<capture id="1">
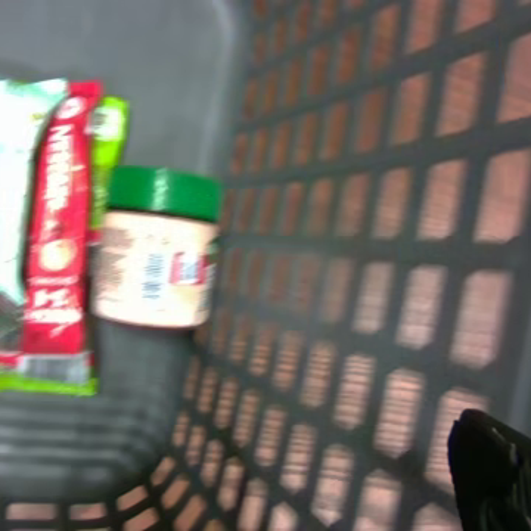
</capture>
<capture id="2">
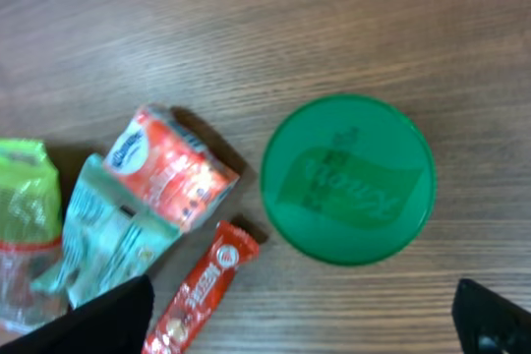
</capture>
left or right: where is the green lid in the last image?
right
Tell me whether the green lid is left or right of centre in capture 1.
left
